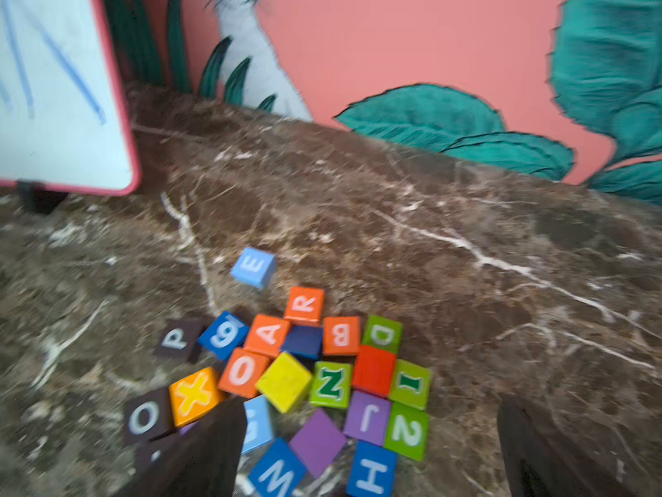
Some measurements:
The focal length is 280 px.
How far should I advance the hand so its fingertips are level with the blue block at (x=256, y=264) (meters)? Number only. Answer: 0.171
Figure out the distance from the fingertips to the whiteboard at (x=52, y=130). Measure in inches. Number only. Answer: 15.0
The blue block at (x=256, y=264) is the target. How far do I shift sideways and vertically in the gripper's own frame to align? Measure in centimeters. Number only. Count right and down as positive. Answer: -10.7, 3.9
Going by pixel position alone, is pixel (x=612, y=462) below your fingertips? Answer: yes
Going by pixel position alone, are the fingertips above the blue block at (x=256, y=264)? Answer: no
